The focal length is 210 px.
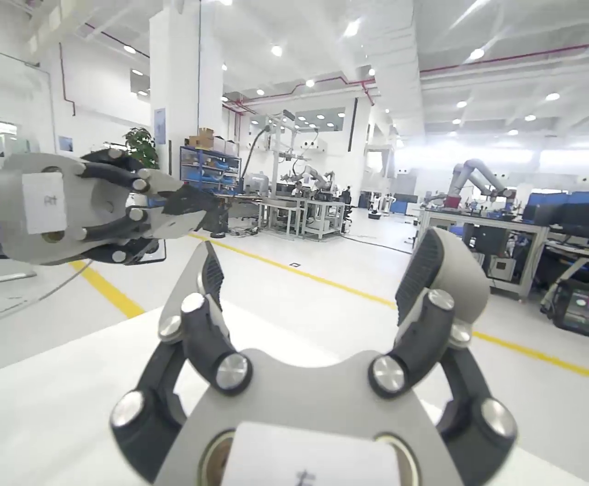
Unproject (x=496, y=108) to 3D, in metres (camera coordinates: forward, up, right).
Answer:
(5.207, 3.020, 4.679)

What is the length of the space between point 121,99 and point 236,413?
7.67 m

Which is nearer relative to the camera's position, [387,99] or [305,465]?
[305,465]

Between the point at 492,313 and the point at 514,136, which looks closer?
the point at 492,313

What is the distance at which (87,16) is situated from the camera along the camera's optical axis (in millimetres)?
4006

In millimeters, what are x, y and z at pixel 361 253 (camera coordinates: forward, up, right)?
(3551, -454, 849)

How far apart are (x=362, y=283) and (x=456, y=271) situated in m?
2.51

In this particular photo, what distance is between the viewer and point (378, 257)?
3463 millimetres

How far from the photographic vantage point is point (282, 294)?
2.01 m

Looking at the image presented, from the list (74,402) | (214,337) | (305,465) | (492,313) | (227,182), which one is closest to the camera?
(305,465)

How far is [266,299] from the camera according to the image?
189.2cm

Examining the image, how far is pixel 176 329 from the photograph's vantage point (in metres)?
0.07

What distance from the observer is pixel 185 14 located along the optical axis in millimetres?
3756

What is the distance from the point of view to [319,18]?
12.775ft

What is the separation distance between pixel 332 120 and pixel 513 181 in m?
5.15

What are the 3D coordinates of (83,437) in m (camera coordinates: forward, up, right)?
(0.268, -0.280, -0.304)

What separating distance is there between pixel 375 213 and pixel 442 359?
21.877 feet

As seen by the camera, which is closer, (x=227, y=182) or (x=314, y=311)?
(x=314, y=311)

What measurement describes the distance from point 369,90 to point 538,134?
4.30 m

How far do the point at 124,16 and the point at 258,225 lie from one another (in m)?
5.21

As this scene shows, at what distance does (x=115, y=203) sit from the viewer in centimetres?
15.1

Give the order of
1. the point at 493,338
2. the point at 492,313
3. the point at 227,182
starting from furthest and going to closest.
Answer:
the point at 227,182 > the point at 492,313 > the point at 493,338

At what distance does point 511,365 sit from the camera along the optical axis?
1427 mm
